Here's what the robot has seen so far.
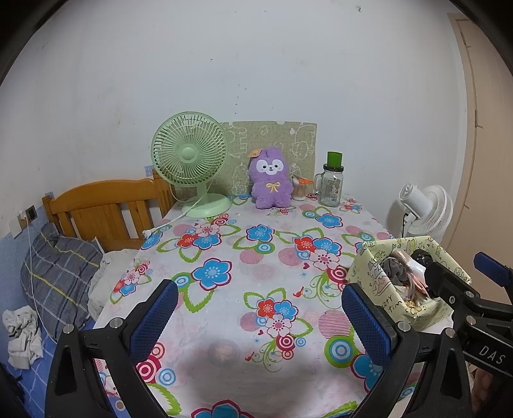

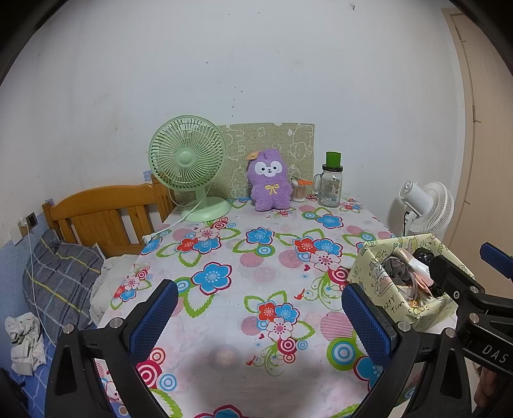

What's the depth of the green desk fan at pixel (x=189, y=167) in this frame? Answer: 487mm
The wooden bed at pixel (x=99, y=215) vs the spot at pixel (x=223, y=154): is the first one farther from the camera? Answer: Yes
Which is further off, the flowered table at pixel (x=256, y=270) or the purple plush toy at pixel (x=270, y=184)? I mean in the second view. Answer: The purple plush toy
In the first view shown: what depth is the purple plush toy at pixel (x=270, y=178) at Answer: 635mm
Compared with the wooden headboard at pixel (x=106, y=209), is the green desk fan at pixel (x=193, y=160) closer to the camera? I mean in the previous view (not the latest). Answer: Yes
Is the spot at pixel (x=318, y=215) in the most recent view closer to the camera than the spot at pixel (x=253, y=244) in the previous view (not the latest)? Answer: No
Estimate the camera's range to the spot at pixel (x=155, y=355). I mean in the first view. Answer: 221mm
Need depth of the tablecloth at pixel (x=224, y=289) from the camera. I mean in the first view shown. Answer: 352mm
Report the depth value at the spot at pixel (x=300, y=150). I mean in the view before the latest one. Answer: 710mm
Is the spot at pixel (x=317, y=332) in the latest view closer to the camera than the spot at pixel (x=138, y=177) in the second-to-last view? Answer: Yes
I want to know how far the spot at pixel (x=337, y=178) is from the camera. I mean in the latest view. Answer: 618mm
